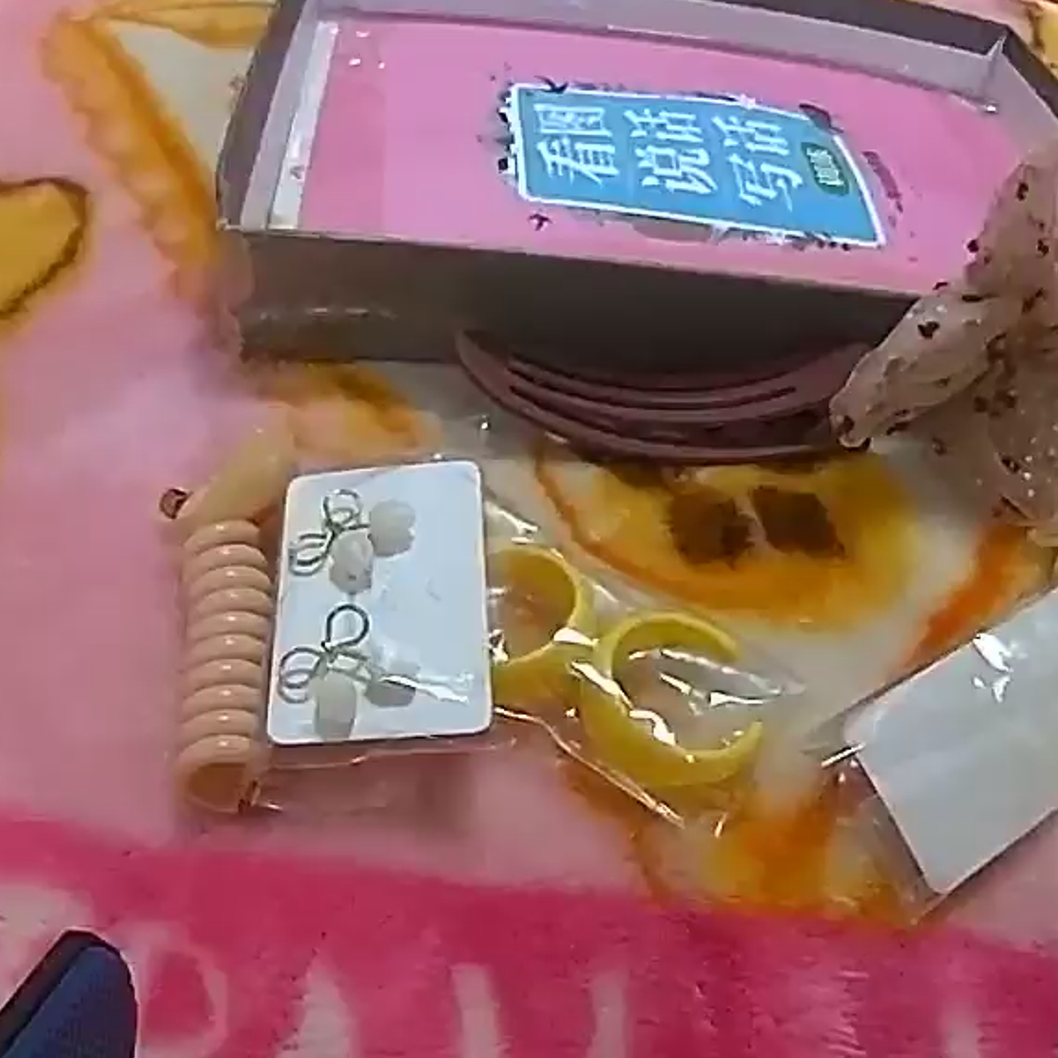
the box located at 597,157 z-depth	13.9 inches
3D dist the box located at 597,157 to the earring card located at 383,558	8.0 inches
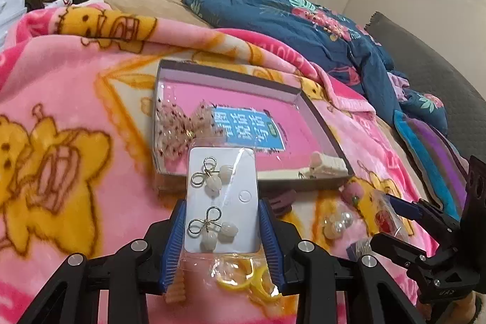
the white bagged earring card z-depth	4.7 inches
